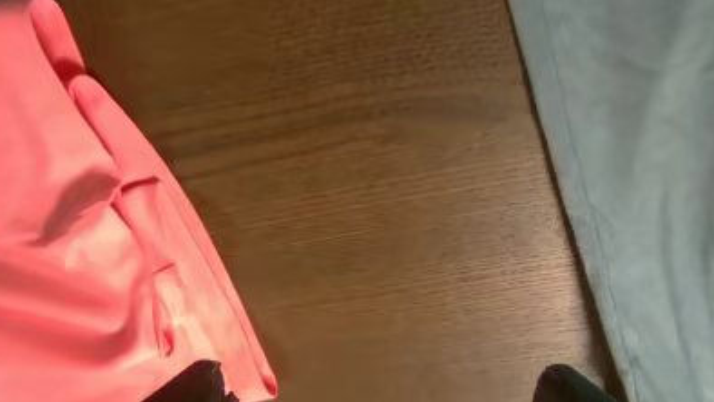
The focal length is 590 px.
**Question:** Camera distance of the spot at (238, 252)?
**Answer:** 10.6 inches

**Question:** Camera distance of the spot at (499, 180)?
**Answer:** 9.7 inches

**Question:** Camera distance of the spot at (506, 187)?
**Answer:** 9.8 inches

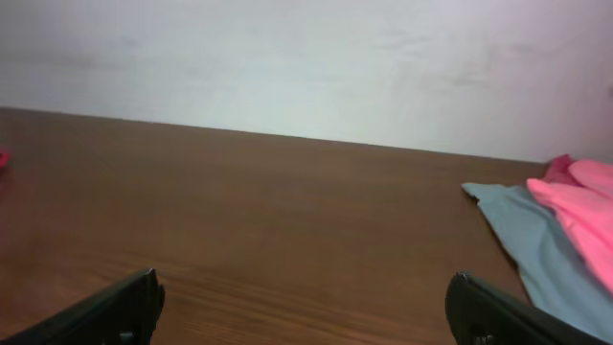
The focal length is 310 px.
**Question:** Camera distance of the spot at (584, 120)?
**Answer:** 20.6 inches

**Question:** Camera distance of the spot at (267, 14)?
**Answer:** 21.9 inches

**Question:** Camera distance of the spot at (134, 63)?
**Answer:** 25.9 inches

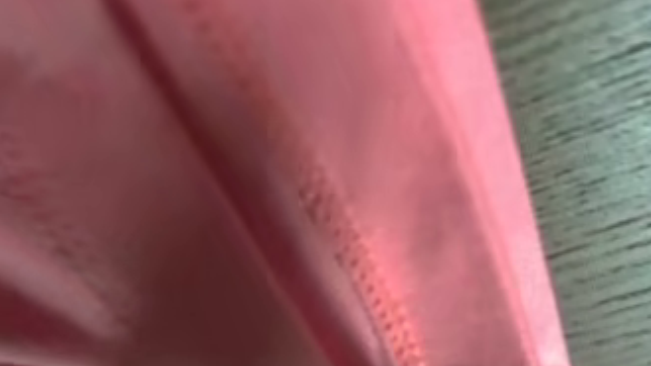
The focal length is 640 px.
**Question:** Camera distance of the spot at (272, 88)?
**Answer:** 2.5 inches

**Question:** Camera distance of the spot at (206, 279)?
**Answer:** 3.0 inches

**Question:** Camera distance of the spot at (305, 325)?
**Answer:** 3.2 inches

